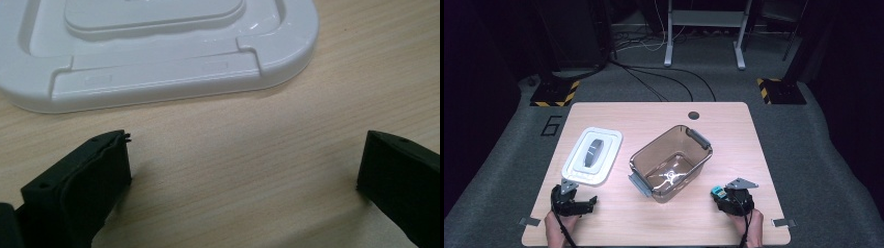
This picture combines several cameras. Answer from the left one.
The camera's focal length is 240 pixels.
how far behind point <122, 237>, depth-wise, is point <213, 113>? Reply in plain English. Answer: The range offset of point <213, 113> beyond point <122, 237> is 0.9 inches.
Identify whichever of point <349, 39> and point <214, 126> lies farther from the camera. Reply in plain English. Answer: Of point <349, 39> and point <214, 126>, the one sitting further away is point <349, 39>.
the depth at point <20, 183>? Reply in plain English. Answer: Point <20, 183> is at a depth of 3.8 inches.
In this picture, how far from the camera is the white lid @ <154, 45>? Reply in plain English. Answer: The distance from the camera to the white lid @ <154, 45> is 4.8 inches.
Estimate the distance between the camera and point <428, 40>. Reply in plain English. Answer: Relative to the camera, point <428, 40> sits at a depth of 5.0 inches.
Are the camera and point <112, 23> more than 9 inches apart? Answer: no
Measure the straight-line distance from the white lid @ <154, 45> to point <214, 126>. Reply in plain English. Answer: Point <214, 126> lies at a distance from the white lid @ <154, 45> of about 2.1 inches.
